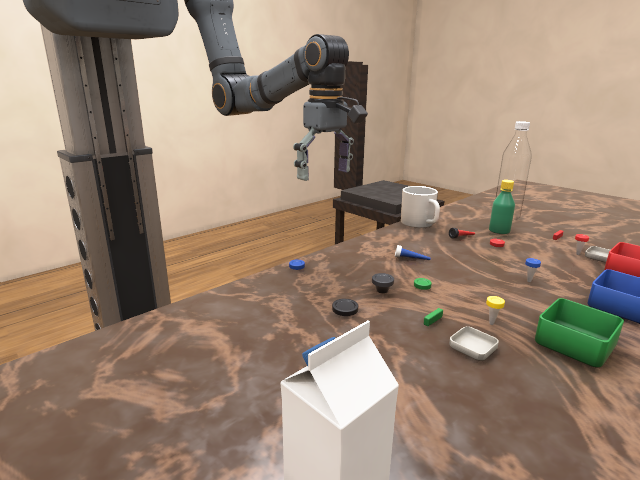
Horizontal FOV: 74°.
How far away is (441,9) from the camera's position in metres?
4.146

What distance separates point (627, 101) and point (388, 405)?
3909 mm

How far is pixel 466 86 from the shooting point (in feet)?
13.625

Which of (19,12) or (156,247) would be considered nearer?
(156,247)

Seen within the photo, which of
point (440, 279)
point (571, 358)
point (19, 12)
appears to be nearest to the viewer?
point (571, 358)

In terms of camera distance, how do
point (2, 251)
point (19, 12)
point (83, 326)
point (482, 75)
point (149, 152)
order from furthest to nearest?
point (482, 75) > point (2, 251) > point (19, 12) > point (83, 326) > point (149, 152)

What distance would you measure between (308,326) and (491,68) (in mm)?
4020

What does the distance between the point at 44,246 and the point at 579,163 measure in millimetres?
4036

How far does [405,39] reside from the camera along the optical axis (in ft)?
14.217

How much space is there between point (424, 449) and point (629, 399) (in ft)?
0.929

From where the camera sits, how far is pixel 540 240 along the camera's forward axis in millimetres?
1042

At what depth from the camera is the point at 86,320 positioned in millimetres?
2087

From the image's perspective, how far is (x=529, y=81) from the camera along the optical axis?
12.267 feet

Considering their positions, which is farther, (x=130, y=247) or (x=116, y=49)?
(x=130, y=247)

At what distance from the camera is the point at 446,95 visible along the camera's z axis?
432.3 centimetres

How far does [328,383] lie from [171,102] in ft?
9.550

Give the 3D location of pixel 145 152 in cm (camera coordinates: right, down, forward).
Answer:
(-46.4, -23.3, 114.0)

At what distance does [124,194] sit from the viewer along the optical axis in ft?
3.719

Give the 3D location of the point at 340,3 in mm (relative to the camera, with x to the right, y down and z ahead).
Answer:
(174, -2002, 3628)

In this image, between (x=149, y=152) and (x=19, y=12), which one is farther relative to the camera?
(x=19, y=12)

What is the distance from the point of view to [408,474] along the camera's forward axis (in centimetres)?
42.8

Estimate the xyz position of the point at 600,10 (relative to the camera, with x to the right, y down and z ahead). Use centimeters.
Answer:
(213.5, -174.7, 326.2)

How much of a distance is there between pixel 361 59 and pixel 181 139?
6.377 feet
